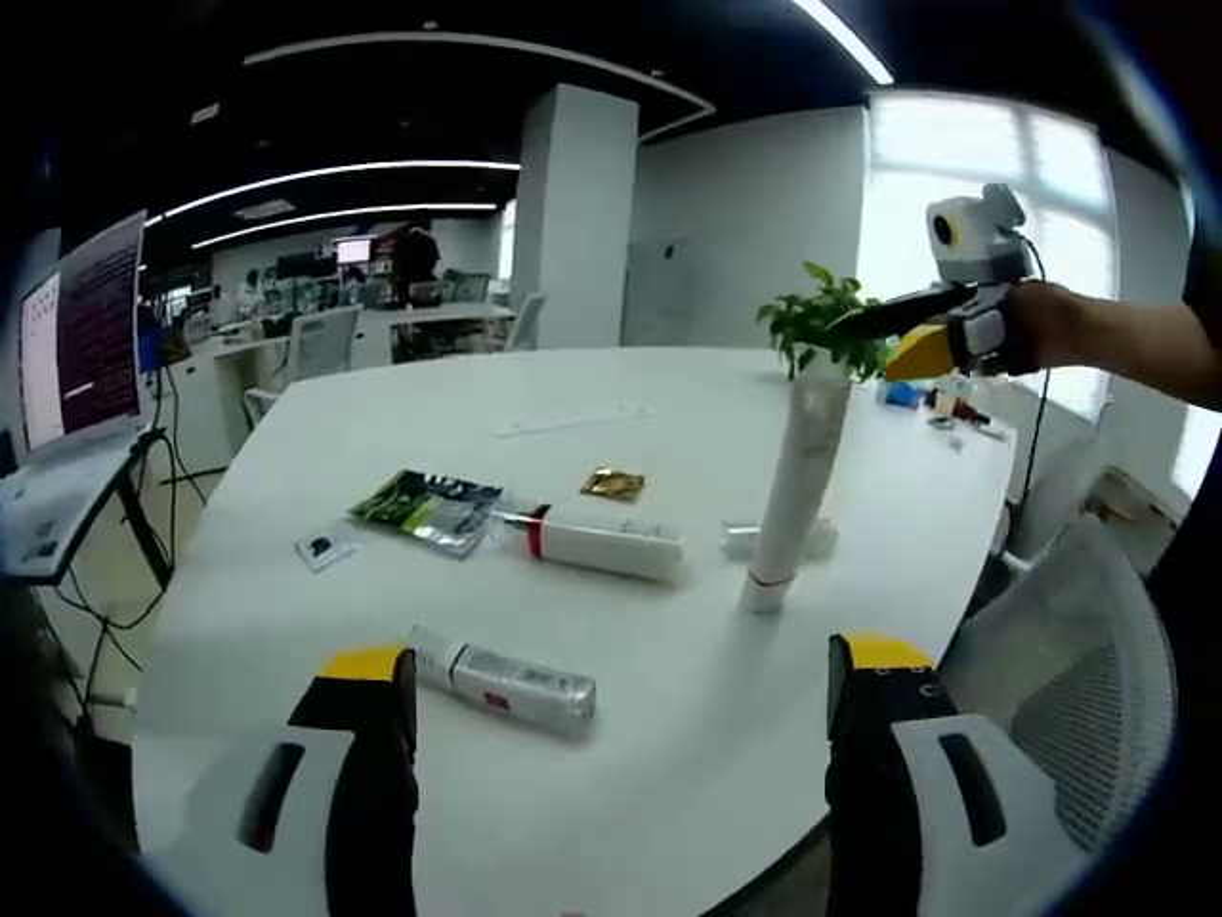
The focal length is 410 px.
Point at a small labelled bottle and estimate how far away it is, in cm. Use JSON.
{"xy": [638, 549], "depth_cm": 31.8}
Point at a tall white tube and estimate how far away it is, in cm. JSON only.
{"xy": [821, 386], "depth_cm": 22.6}
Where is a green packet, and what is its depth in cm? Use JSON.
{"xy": [440, 511], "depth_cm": 38.2}
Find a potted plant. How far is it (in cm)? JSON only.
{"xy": [799, 319], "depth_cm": 98.3}
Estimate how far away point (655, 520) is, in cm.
41.4
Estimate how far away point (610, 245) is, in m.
2.90
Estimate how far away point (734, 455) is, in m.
0.58
